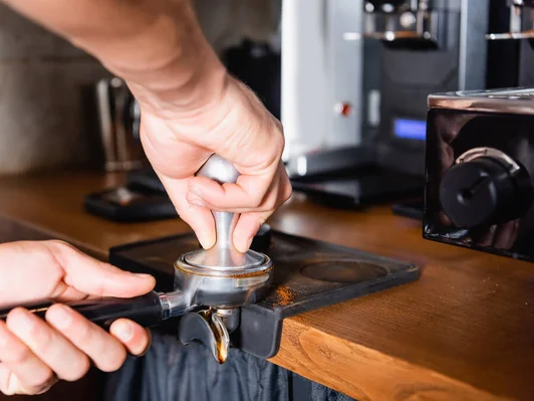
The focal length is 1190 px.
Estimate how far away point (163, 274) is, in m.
0.841
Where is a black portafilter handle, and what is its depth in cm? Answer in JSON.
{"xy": [84, 308], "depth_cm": 69.3}
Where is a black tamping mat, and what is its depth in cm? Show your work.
Pixel: (290, 280)
Opposite edges: (109, 259), (417, 277)
Span in pixels = sqrt((417 - 109)^2 + (277 - 259)^2) = 309 px
Physical span: about 21.4 cm
Distance = focal length * physical span / span in pixels = 1190 * 21.4 / 309 = 82.4 cm
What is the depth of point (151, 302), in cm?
72.0
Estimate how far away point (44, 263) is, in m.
0.768
